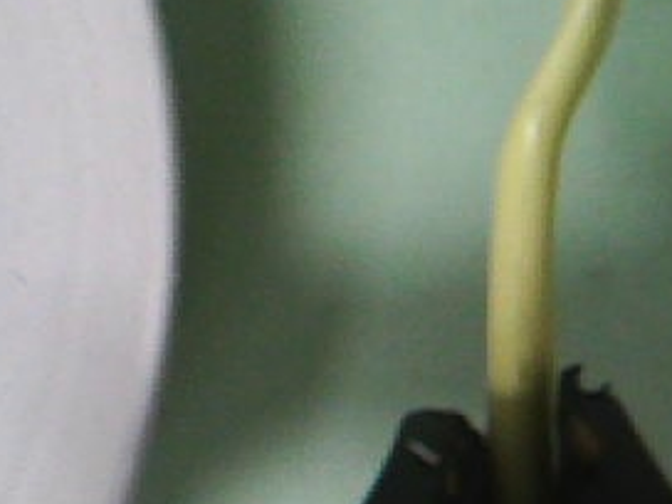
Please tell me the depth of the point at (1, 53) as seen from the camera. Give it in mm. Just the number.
170

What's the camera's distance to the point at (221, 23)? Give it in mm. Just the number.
165

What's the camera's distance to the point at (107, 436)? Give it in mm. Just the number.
150

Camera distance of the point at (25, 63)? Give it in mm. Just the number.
168

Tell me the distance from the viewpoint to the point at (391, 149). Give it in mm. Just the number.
161

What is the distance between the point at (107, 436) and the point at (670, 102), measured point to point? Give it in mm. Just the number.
80

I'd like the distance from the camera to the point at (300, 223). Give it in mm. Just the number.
164

